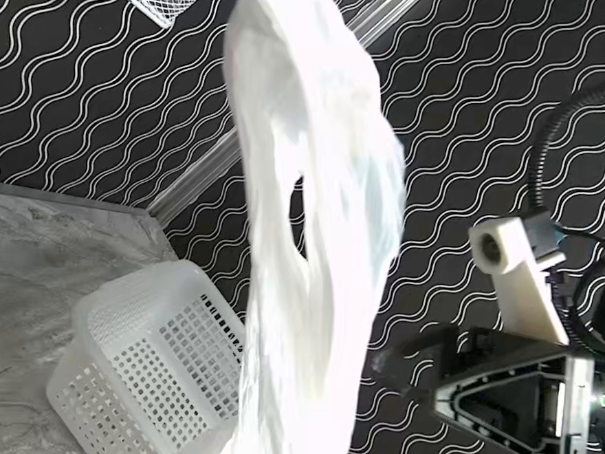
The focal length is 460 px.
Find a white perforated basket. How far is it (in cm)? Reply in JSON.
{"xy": [176, 322], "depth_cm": 62.7}
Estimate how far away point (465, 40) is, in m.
0.745
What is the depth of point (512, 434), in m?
0.274
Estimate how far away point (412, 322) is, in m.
0.749
